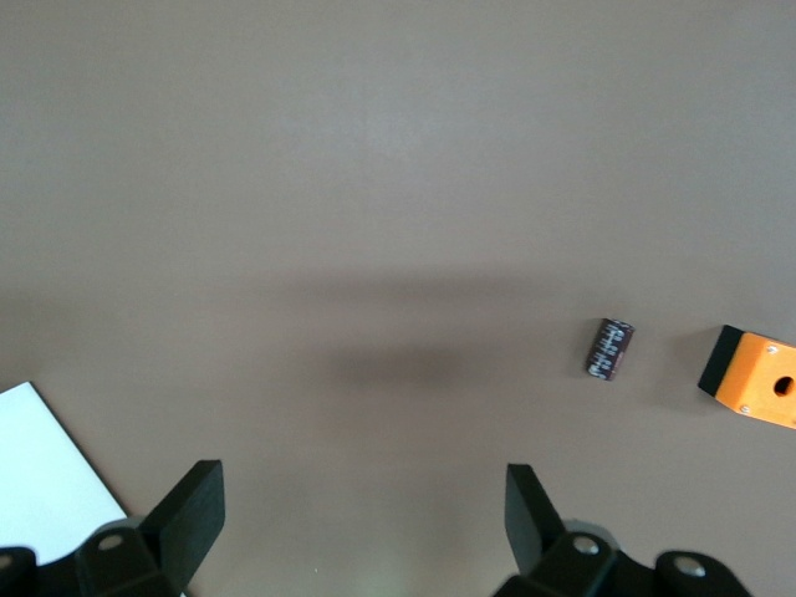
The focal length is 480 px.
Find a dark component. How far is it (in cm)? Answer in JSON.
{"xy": [615, 335], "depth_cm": 49.2}
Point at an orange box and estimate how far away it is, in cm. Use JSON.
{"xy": [750, 372], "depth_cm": 46.5}
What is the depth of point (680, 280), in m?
0.503
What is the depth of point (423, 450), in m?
0.548
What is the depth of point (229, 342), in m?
0.520
